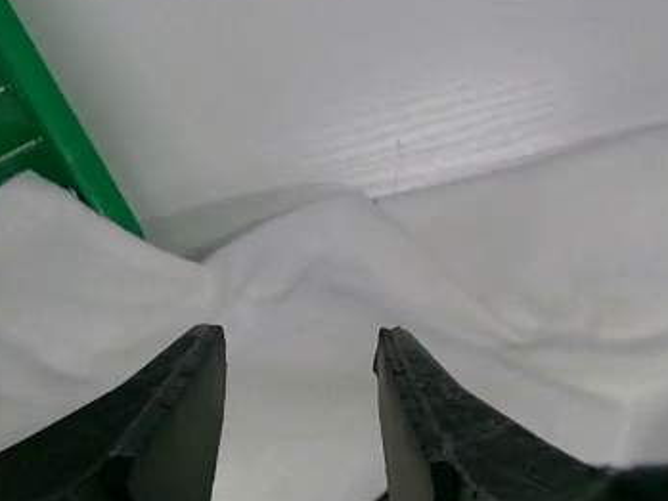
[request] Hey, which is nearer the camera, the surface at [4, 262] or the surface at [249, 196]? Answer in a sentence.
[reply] Depth-wise, of the surface at [4, 262] and the surface at [249, 196], the nearer is the surface at [4, 262].
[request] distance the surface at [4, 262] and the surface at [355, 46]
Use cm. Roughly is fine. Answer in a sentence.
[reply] Between the surface at [4, 262] and the surface at [355, 46], the distance is 17cm.
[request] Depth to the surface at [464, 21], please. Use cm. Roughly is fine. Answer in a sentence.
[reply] The distance from the camera to the surface at [464, 21] is 34cm.
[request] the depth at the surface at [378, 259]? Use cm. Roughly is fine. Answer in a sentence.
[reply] In camera coordinates, the surface at [378, 259] has a depth of 34cm.
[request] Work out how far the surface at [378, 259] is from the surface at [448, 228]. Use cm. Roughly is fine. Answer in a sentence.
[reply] A string stretched from the surface at [378, 259] to the surface at [448, 228] would measure 4cm.
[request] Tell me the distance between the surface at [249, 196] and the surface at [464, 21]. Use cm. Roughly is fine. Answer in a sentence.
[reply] The estimated distance from the surface at [464, 21] to the surface at [249, 196] is 13cm.
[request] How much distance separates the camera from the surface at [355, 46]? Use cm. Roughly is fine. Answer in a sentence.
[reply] The surface at [355, 46] has a depth from the camera of 34cm.
